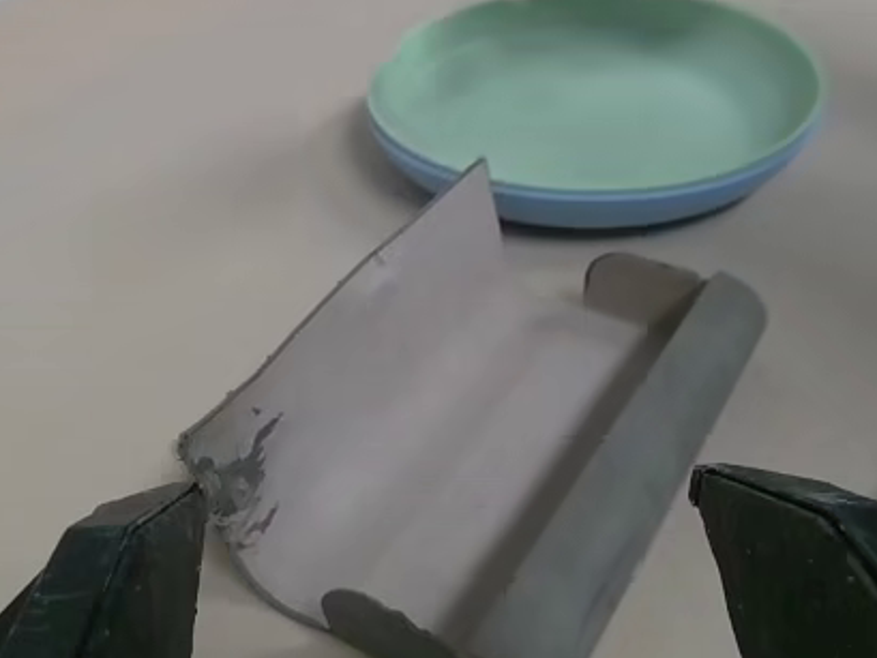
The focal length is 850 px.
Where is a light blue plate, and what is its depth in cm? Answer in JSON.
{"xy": [616, 106], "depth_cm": 35.8}
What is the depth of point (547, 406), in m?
0.232
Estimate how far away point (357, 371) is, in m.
0.220
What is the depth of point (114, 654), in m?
0.068
